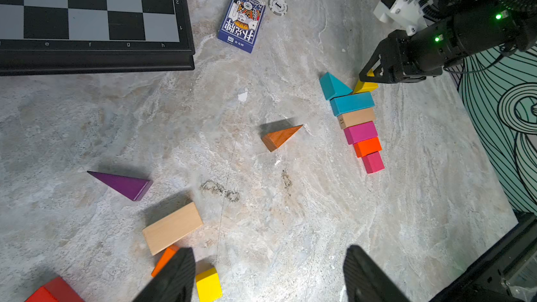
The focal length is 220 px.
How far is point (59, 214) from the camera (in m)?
0.237
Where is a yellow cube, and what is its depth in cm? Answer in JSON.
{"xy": [209, 285], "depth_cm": 24.5}
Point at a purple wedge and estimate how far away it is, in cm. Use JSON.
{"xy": [123, 185], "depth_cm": 23.9}
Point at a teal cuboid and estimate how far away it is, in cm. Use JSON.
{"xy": [353, 103], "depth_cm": 40.0}
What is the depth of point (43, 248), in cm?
22.7
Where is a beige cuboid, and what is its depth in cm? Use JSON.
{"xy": [171, 228], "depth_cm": 24.3}
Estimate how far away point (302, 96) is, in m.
0.382
